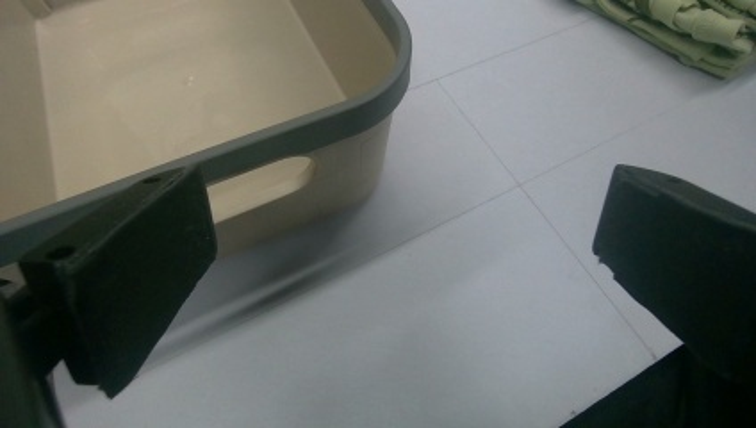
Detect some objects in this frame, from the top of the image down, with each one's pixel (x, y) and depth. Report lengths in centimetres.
1. folded green cloth: [701, 36], 24.6 cm
2. beige plastic storage bin: [284, 107], 24.2 cm

